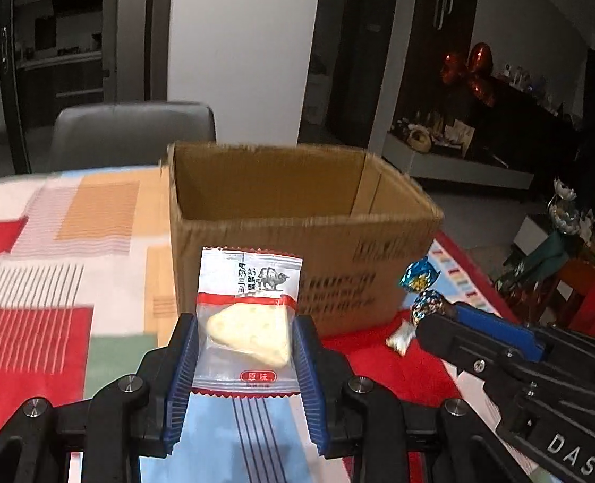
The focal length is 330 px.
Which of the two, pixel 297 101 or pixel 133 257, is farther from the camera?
pixel 297 101

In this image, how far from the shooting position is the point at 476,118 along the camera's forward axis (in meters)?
2.506

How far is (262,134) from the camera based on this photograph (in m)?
1.409

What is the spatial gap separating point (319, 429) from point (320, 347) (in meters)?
0.030

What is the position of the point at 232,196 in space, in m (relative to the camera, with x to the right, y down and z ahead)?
(-0.072, -0.051, 0.355)

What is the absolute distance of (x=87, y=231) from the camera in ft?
1.295

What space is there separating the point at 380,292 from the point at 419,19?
2534mm

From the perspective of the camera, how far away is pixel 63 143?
544 mm

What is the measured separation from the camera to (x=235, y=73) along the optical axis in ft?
3.941

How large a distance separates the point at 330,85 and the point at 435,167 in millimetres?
1662

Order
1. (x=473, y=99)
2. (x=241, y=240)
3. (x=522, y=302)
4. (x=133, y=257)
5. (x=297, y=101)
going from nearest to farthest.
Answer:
1. (x=241, y=240)
2. (x=133, y=257)
3. (x=522, y=302)
4. (x=297, y=101)
5. (x=473, y=99)

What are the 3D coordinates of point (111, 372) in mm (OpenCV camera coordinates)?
(-167, 123, 247)

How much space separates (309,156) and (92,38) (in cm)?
351.6

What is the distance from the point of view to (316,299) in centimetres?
28.3

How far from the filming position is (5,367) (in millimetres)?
205

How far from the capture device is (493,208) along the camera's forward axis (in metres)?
2.709

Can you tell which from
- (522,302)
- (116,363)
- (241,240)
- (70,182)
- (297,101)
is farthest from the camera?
(297,101)

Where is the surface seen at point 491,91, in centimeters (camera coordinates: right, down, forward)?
(163.8, -119.3, 212.2)

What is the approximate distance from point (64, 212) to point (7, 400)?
327mm

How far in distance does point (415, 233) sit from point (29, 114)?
3675 millimetres

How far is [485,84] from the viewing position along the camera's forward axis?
2117 mm

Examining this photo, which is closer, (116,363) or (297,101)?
(116,363)
